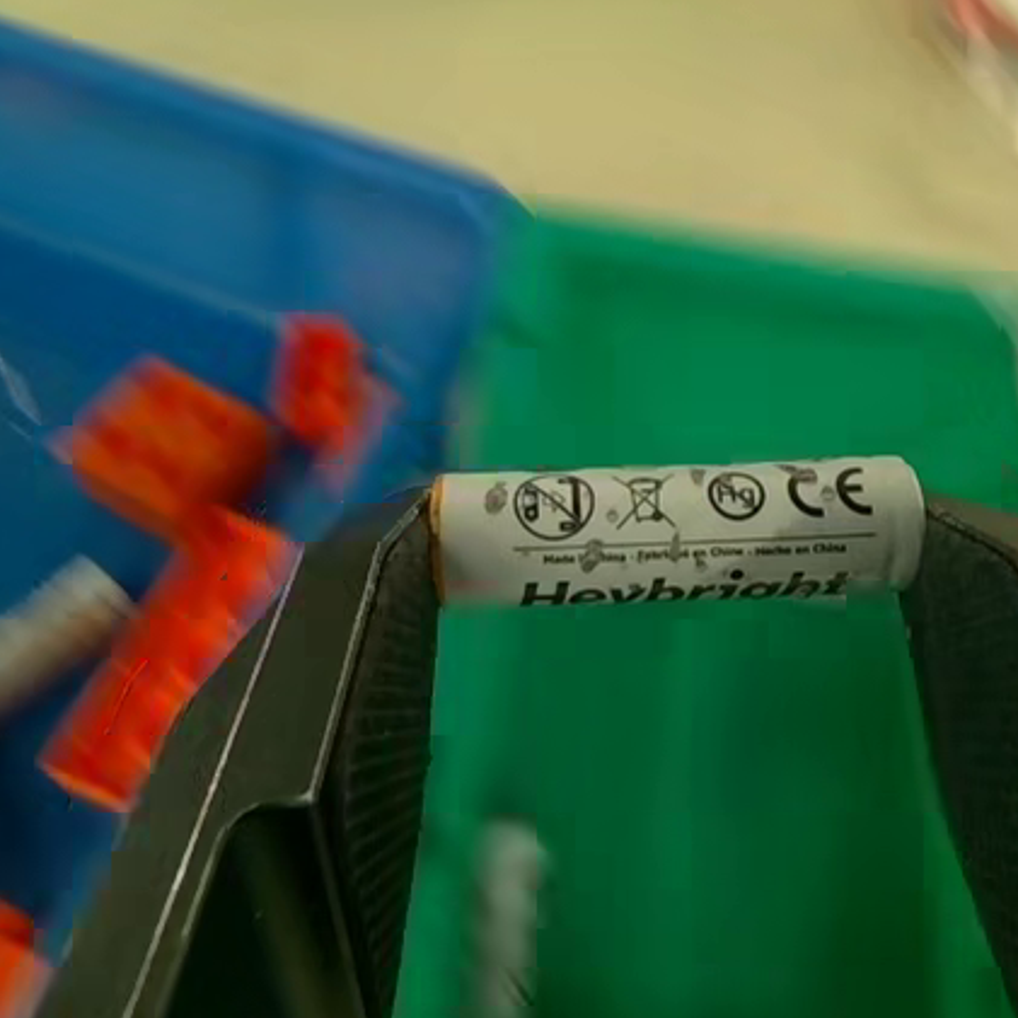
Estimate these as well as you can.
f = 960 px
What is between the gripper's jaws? It is a white battery with black printing on it.
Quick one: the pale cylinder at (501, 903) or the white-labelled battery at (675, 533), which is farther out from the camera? the pale cylinder
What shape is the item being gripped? A slim cylinder
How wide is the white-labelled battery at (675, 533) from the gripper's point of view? around 1.3 centimeters
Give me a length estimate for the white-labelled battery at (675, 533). around 4.6 centimeters
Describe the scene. A black gripper holds a white battery over a green bin, with another pale object blurred below. To the left, a blue bin holds several orange-red pieces and a pale cylinder. Both bins sit on a beige surface.
